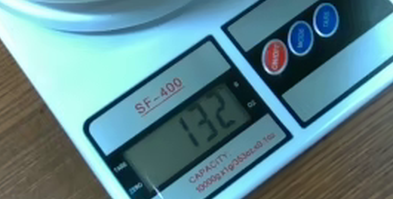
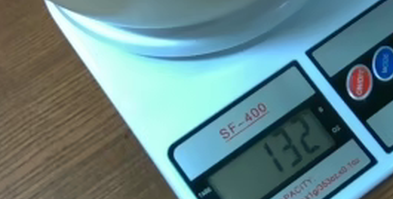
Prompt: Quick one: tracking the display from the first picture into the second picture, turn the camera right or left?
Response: right

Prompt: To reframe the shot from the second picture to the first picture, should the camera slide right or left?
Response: right

